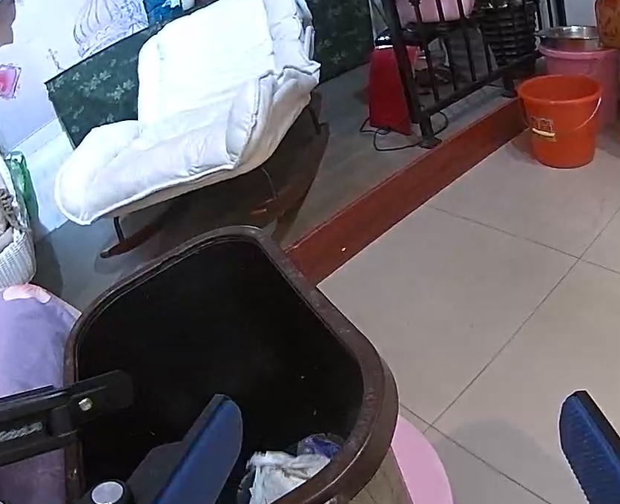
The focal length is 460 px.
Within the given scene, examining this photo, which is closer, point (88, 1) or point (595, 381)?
point (595, 381)

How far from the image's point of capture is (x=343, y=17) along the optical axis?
251.5 centimetres

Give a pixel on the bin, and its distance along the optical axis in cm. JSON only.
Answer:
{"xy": [377, 387], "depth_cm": 22.1}

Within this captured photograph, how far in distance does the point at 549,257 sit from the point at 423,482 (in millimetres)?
813

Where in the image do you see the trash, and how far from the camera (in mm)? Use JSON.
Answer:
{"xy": [280, 476], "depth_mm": 425}

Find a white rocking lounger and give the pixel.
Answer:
[199,112]

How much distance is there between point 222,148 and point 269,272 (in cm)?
82.3

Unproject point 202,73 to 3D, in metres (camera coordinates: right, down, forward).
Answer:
(-0.456, -0.711, 1.710)

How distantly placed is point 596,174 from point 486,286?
62.5 cm

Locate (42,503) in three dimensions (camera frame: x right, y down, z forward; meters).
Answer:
(-0.165, 0.138, 0.203)

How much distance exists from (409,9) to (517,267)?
2.808 feet

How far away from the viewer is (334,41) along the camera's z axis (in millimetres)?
2537

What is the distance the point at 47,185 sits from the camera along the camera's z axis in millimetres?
2351

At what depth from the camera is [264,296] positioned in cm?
42.1

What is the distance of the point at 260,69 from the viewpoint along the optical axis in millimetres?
1639

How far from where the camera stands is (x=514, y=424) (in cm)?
75.6

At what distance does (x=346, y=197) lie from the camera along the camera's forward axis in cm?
136.3

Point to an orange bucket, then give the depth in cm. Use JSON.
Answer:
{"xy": [559, 119], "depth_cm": 123.5}

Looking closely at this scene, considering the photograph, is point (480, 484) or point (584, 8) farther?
point (584, 8)

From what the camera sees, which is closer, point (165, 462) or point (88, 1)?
point (165, 462)

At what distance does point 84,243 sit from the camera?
1.914m
